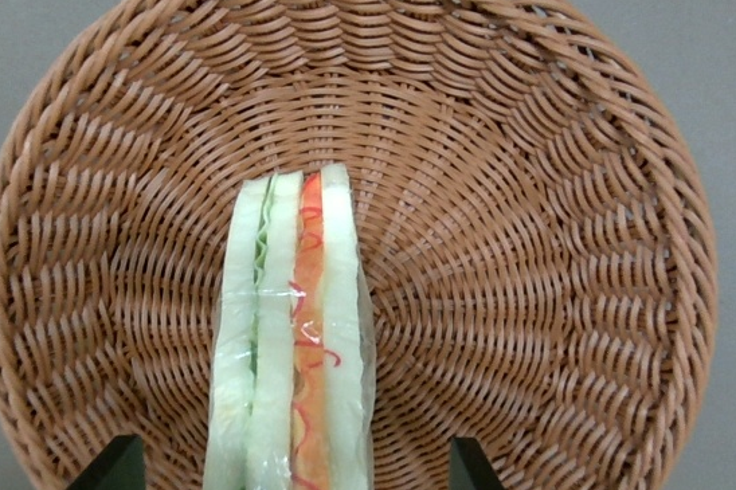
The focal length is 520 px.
**Question:** In your own frame, how far and which ways do you need to move to touch the sandwich at (292, 379)? In cm, please.
**Answer:** 0.3 cm to the left / 2.0 cm up / 0.3 cm forward

